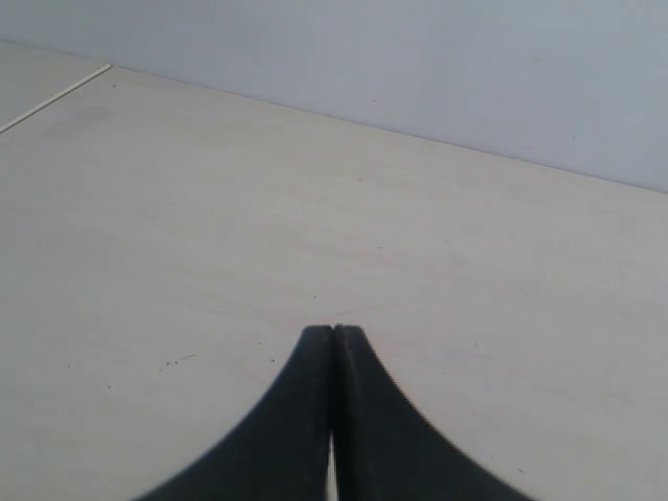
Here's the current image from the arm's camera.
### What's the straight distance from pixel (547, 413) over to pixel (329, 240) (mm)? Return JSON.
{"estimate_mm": 215}

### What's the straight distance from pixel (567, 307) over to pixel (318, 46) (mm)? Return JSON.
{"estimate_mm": 399}

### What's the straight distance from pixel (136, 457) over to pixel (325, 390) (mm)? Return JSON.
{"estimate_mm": 229}

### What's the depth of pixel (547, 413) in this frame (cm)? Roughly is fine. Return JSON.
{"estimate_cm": 34}

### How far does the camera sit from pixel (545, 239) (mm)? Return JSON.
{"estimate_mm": 517}

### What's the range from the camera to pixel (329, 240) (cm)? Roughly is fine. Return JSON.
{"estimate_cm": 46}

